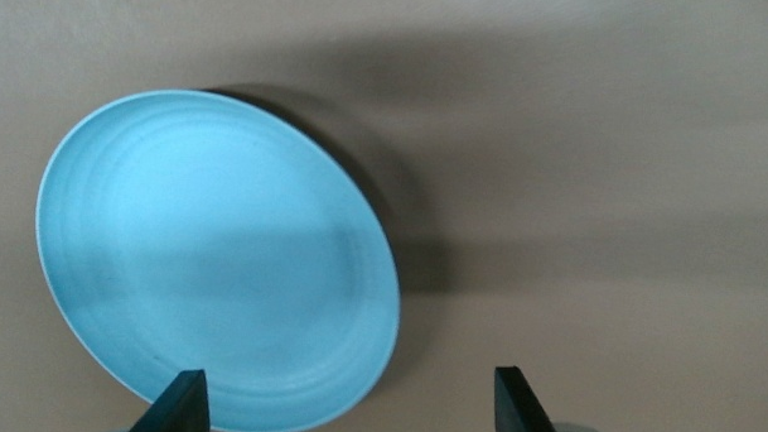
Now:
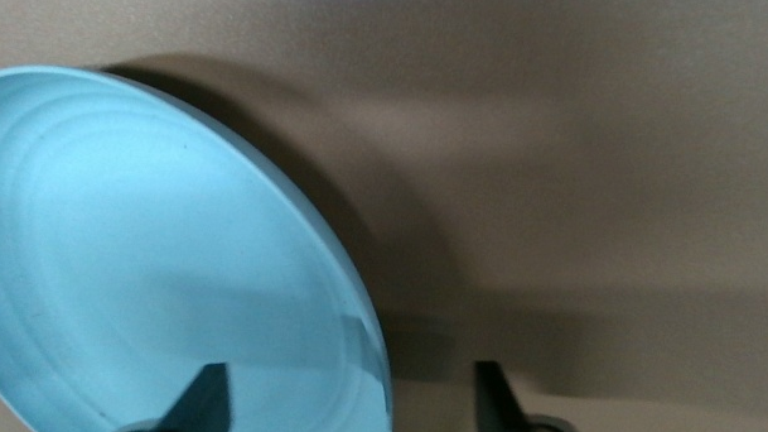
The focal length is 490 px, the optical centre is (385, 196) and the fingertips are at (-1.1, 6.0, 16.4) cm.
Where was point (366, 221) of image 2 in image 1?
[379, 186]
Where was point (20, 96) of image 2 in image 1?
[136, 111]
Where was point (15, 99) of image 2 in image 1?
[132, 113]
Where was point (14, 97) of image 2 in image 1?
[131, 112]
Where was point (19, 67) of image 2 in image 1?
[146, 92]
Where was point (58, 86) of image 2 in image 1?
[168, 103]
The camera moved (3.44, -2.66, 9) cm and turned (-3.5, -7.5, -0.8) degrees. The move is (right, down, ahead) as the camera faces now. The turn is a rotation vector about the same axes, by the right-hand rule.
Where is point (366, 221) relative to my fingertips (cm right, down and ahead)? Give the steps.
Match in image 1: (379, 186)
Lens distortion: small
Without the rotation = (379, 186) rotated by (3.5, 7.5, 0.8) degrees = (444, 156)
Disparity in x = 444 − 366 = 78 px
Pixels from centre = 444 − 385 = 59 px
Depth = (focal length × move right − pixels from centre × move ahead) / disparity = (490 × 3.44 − 59 × 9) / 78 = (1685.6 − 531) / 78 = 1154.6 / 78 = 14.8 cm
Right of the camera = (x − centre x) × depth / focal length = (366 − 385) × 14.8 / 490 = -0.6 cm
Down from the camera = (y − centre y) × depth / focal length = (221 − 196) × 14.8 / 490 = 0.8 cm
From the fingertips = (right, down, depth) − fingertips = (-0.6, 0.8, 14.8) − (-1.1, 6.0, 16.4) = (0.5, -5.2, -1.6) cm
Would the fingertips close on that exact spot? no
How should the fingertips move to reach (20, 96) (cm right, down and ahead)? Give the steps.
Match in image 1: (136, 111)
Lens distortion: small
Without the rotation = (136, 111) rotated by (3.5, 7.5, 0.8) degrees = (211, 82)
Disparity in x = 211 − 20 = 191 px
Pixels from centre = 211 − 385 = -174 px
Depth = (focal length × move right − pixels from centre × move ahead) / disparity = (490 × 3.44 − (-174) × 9) / 191 = (1685.6 − (-1566)) / 191 = 3251.6 / 191 = 17.0 cm
Right of the camera ≈ -12.8 cm
Down from the camera ≈ -3.5 cm
From the fingertips = (right, down, depth) − fingertips = (-12.8, -3.5, 17.0) − (-1.1, 6.0, 16.4) = (-11.7, -9.5, 0.6) cm
Would the fingertips close on that exact spot? no
